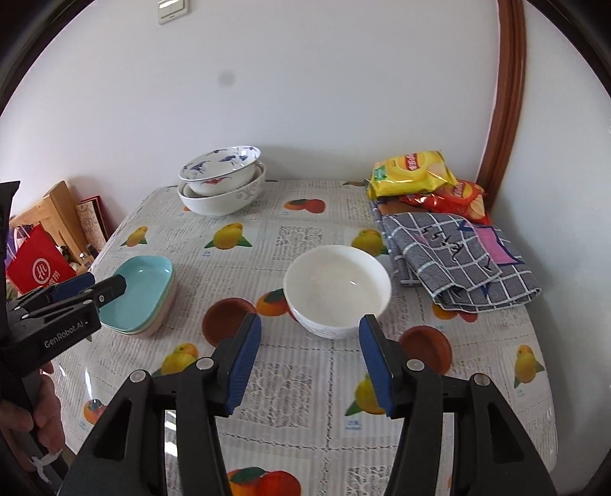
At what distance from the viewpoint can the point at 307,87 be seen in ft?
1.376

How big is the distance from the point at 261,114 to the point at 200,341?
48.9 centimetres

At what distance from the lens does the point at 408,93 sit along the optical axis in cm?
40.6

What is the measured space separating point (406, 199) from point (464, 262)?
0.636 ft

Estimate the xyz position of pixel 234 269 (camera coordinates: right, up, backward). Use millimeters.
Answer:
(-121, -14, -360)

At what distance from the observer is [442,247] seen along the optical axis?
13.48 inches

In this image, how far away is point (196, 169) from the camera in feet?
1.541

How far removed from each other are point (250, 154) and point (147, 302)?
37.8cm

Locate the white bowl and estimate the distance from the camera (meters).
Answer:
(337, 288), 0.303 meters

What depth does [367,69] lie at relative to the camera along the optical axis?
0.379 metres

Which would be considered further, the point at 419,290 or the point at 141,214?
the point at 141,214

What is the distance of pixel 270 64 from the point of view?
380 millimetres

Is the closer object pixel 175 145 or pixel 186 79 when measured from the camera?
pixel 186 79

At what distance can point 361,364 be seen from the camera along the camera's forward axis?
0.255m

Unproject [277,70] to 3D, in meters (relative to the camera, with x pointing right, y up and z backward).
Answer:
(-0.074, 0.419, -0.391)

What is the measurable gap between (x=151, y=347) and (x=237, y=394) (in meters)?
0.284

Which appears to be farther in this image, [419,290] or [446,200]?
[446,200]

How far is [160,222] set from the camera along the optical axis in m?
0.459
